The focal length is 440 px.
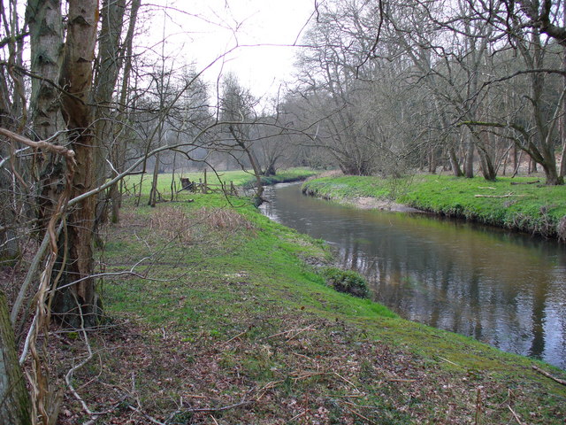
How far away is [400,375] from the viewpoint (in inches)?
196

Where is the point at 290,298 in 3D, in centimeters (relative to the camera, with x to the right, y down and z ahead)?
(13, 154, 780)

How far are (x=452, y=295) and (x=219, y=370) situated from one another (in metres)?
8.13

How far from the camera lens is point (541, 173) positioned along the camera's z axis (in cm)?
2717

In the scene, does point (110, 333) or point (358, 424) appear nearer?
point (358, 424)

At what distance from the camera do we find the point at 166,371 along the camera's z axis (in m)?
4.19

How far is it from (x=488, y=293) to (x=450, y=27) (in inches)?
253

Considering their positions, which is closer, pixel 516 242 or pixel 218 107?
pixel 218 107

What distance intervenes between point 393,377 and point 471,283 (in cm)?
783

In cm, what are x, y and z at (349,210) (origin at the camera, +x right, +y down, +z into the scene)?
(393, -13, 2569)

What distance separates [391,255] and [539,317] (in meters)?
6.13

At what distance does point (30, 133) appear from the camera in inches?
181

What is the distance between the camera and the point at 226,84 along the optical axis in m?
7.86

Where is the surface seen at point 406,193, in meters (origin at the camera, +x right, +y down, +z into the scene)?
(7.26, -1.12, 25.66)

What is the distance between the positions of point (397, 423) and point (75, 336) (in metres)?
3.29

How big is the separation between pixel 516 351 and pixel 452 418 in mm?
4369

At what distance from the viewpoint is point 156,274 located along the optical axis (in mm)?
7551

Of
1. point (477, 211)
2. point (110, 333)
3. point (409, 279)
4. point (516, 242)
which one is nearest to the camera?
point (110, 333)

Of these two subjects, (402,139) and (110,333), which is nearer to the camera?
(110,333)

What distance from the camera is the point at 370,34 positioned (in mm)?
14344

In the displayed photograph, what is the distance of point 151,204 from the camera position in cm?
1948

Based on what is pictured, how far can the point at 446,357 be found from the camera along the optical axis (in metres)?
5.93

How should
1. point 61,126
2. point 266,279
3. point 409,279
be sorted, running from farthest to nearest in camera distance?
point 409,279 → point 266,279 → point 61,126
